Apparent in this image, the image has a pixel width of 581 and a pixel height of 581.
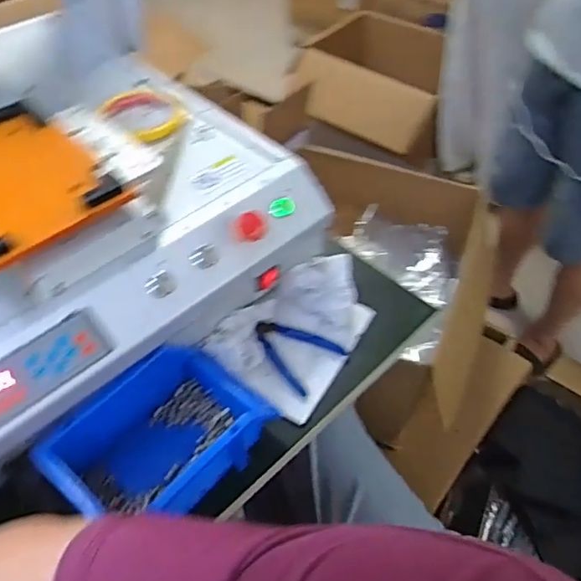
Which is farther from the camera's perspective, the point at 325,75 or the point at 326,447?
the point at 325,75

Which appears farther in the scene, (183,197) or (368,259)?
(368,259)

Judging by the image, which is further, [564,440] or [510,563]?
[564,440]

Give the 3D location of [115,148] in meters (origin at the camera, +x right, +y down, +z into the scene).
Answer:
(-0.171, -0.139, 0.523)

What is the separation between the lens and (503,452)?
1062 millimetres

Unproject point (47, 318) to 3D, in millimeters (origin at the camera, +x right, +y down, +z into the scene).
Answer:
(-199, 23, 439)

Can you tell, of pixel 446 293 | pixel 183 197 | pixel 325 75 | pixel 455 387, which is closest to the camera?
pixel 183 197

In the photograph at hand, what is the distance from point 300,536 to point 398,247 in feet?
2.920

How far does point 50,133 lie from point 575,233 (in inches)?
40.87

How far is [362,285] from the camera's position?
644mm

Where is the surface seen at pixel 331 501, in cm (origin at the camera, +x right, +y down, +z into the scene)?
(5.1, 26.1, 65.4)

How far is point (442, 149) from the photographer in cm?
212.1

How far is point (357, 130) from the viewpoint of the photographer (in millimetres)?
2252

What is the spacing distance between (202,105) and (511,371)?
848 millimetres

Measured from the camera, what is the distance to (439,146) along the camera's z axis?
212.3 centimetres

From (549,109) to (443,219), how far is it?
0.298 m

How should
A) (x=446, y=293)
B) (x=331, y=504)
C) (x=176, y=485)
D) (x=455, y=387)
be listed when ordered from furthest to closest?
(x=446, y=293) > (x=455, y=387) > (x=331, y=504) > (x=176, y=485)

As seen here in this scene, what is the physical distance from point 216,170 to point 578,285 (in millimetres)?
1142

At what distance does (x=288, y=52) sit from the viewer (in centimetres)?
258.7

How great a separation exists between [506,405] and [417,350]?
1.021ft

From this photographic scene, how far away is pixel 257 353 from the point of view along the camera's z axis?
0.569 meters

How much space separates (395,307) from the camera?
0.640 meters

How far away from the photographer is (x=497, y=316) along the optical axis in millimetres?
1619
